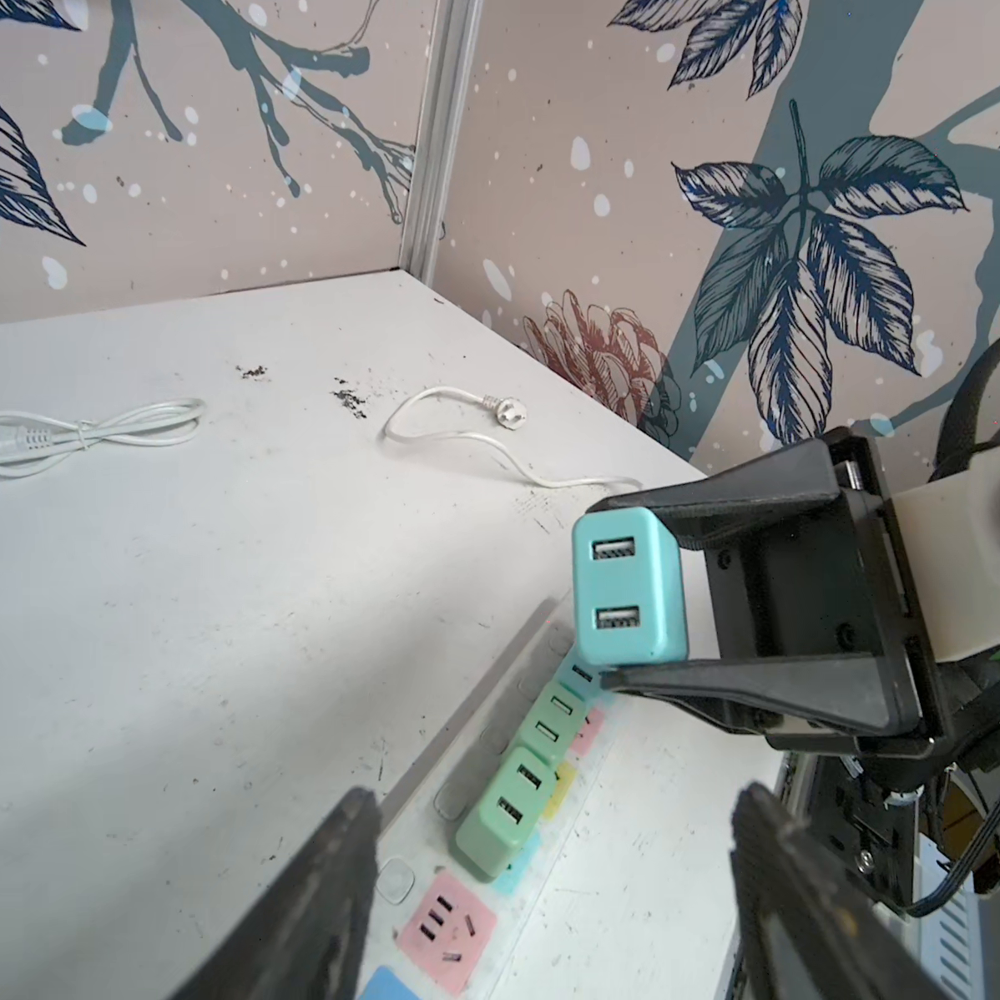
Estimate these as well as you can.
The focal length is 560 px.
The free pink socket at x=442, y=941 stays where it is. Does the teal USB charger at x=626, y=547 need to be moved left or right to reach it?
Answer:
left
For the teal USB charger at x=626, y=547 to reach the free pink socket at x=442, y=941, which vertical direction in the image does it need to move?
Answer:
down
The free pink socket at x=442, y=941 is fixed in place. Closer to the camera or farther from it: which way does the teal USB charger at x=626, y=547 have to go to reach it?
Answer:
farther
Quick one: the teal USB charger at x=626, y=547 wider than 6.5 centimetres?
Answer:
no
